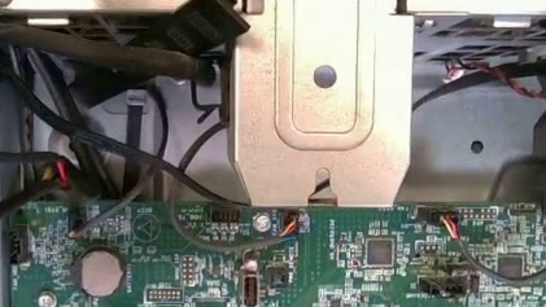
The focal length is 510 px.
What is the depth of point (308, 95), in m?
0.138
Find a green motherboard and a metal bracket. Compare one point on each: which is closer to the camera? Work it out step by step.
Green motherboard: pixel (371, 289), depth: about 22.5 cm
Metal bracket: pixel (324, 58), depth: about 13.7 cm
Comparison: 13.7 < 22.5
Closer: metal bracket
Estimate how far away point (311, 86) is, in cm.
13.8
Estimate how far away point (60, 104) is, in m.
0.218
